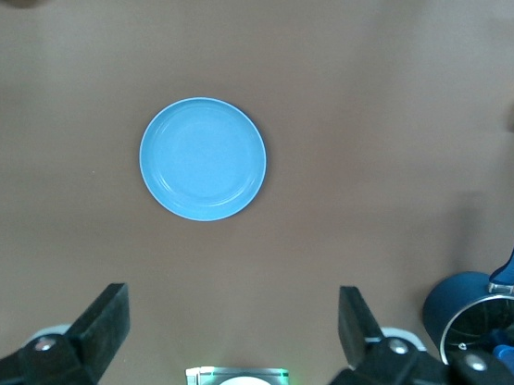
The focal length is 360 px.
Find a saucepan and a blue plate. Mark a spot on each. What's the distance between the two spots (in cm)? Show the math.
Saucepan: at (473, 311), depth ≈ 56.7 cm
Blue plate: at (201, 153), depth ≈ 58.4 cm
Difference in the image plane ≈ 50.5 cm
Depth difference = 58.4 − 56.7 = 1.7 cm
Distance = √(difference in the image plane² + depth difference²) = √(50.5² + 1.7²) = 50.5 cm
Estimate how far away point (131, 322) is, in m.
0.663
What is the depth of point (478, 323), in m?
0.583
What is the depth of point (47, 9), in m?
0.539
